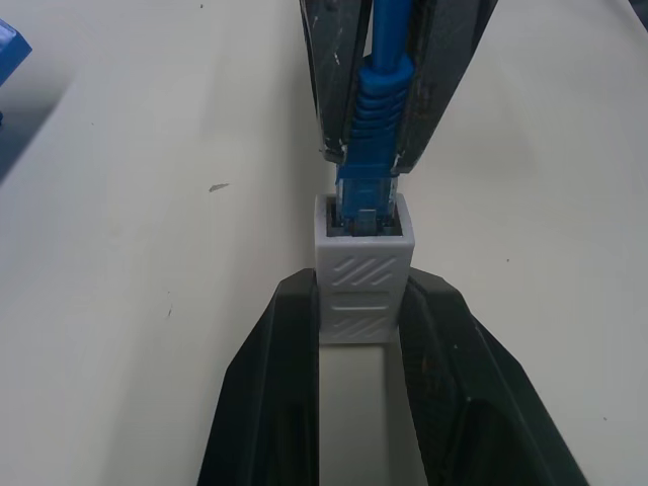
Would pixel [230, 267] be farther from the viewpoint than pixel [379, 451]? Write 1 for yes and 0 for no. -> 1
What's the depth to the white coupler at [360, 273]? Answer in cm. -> In this image, the depth of the white coupler at [360, 273] is roughly 8.3cm.
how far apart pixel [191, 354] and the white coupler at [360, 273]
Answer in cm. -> Pixel [191, 354] and the white coupler at [360, 273] are 4.8cm apart.
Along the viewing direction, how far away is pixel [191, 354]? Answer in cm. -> The depth at pixel [191, 354] is 9.9cm.
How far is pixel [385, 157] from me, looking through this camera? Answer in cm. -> From the lens, pixel [385, 157] is about 7.1cm away.
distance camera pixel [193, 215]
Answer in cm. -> Along the camera's viewing axis, pixel [193, 215] is 12.5cm out.
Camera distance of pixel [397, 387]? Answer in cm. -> The distance between the lens and pixel [397, 387] is 9.3cm.
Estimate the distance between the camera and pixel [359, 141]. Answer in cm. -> Seen from the camera, pixel [359, 141] lies at a depth of 6.9cm.
